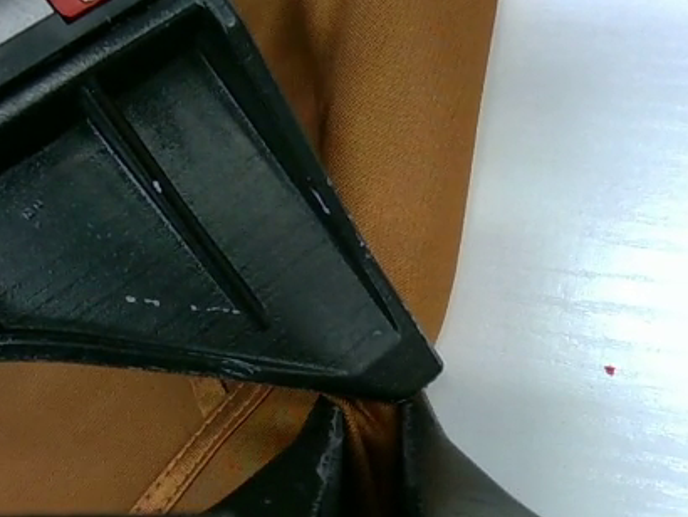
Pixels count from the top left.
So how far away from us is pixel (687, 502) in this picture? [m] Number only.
0.129
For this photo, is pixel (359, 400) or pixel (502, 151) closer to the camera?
pixel (359, 400)
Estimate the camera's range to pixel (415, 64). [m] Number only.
0.151
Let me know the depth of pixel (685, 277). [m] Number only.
0.138
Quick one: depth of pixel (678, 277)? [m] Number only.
0.139
